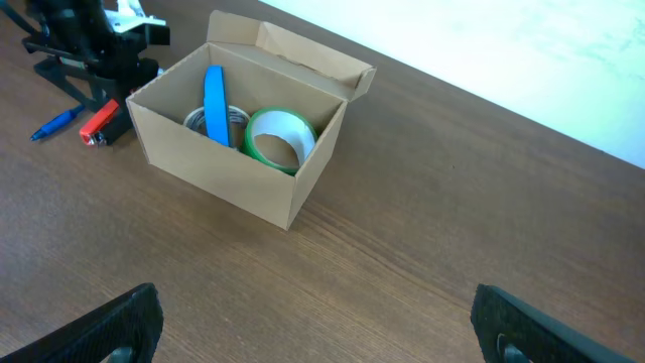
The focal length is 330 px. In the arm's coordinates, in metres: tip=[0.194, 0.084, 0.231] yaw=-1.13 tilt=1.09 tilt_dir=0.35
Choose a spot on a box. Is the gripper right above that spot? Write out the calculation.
Box: at (285, 72)
Where the gripper would land: below the picture
Gap right in the picture ≈ -0.021 m
Gap up in the picture ≈ 0.322 m
Picture right, in the arm's axes = (cos(yaw), sin(yaw)) = (cos(-1.13), sin(-1.13)) = (0.427, -0.904)
Picture up, in the arm's axes = (-sin(yaw), cos(yaw)) = (0.904, 0.427)
Move = gap right × picture right + gap up × picture up = -0.021 × (0.427, -0.904) + 0.322 × (0.904, 0.427) = (0.282, 0.156) m
Target = tip + move = (0.194, 0.084) + (0.282, 0.156) = (0.476, 0.240) m
Length of the move = √(0.282² + 0.156²) = 0.322 m
Lined up (within 0.02 m)? 0.322 ≥ 0.02, so no
